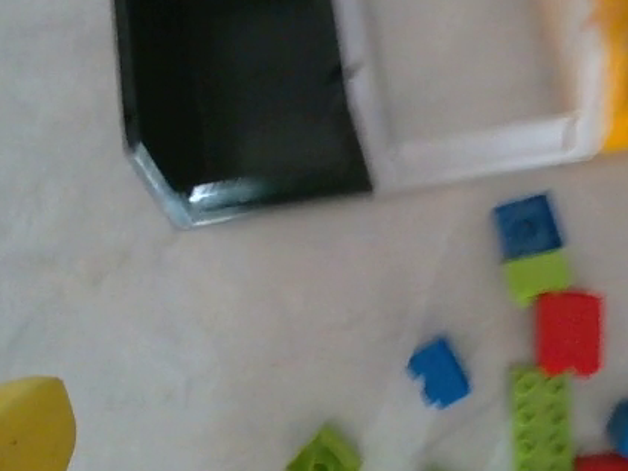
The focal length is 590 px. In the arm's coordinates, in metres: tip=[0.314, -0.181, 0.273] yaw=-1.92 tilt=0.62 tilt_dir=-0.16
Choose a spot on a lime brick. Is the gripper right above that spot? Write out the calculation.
Lime brick: at (328, 462)
Spot straight below the gripper: (416, 311)
Gap right in the image ≈ -0.050 m
Gap up in the image ≈ -0.082 m
Image right, in the arm's axes = (cos(yaw), sin(yaw)) = (cos(-1.92), sin(-1.92)) = (-0.342, -0.940)
Image up, in the arm's axes = (-sin(yaw), cos(yaw)) = (0.940, -0.342)
Move = gap right × image right + gap up × image up = -0.050 × (-0.342, -0.940) + (-0.082) × (0.940, -0.342) = (-0.060, 0.075) m
Goal = tip + move = (0.314, -0.181) + (-0.060, 0.075) = (0.254, -0.106) m
Distance to move = √((-0.060)² + 0.075²) = 0.096 m
Lined up (within 0.02 m)? 0.096 ≥ 0.02, so no
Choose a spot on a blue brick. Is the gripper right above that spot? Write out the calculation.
Blue brick: at (433, 362)
Spot straight below the gripper: (416, 311)
Gap right in the image ≈ 0.010 m
Gap up in the image ≈ -0.025 m
Image right, in the arm's axes = (cos(yaw), sin(yaw)) = (cos(-1.92), sin(-1.92)) = (-0.342, -0.940)
Image up, in the arm's axes = (-sin(yaw), cos(yaw)) = (0.940, -0.342)
Move = gap right × image right + gap up × image up = 0.010 × (-0.342, -0.940) + (-0.025) × (0.940, -0.342) = (-0.027, -0.001) m
Goal = tip + move = (0.314, -0.181) + (-0.027, -0.001) = (0.287, -0.182) m
Distance to move = √((-0.027)² + (-0.001)²) = 0.027 m
Lined up (within 0.02 m)? 0.027 ≥ 0.02, so no
